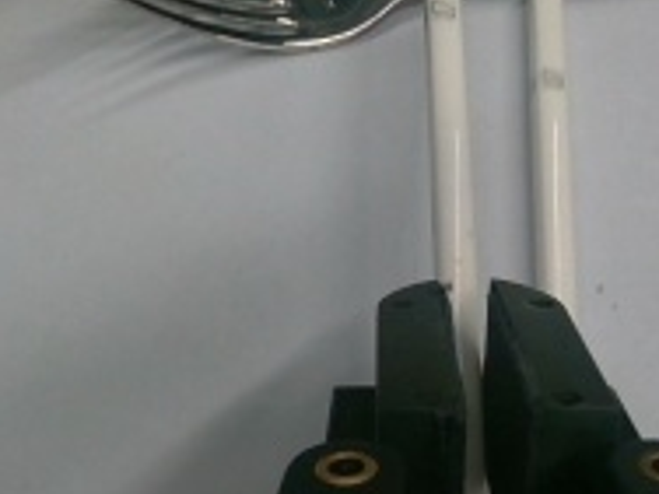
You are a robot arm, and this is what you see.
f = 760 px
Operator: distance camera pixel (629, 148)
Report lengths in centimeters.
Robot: ~15.9 cm
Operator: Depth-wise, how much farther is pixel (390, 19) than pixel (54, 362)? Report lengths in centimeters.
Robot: ~4.5 cm
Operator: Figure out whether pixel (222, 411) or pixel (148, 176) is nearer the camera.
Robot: pixel (222, 411)
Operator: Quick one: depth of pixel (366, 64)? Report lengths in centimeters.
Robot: ~16.7 cm
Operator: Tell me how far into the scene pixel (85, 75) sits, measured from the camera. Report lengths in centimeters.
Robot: ~16.2 cm
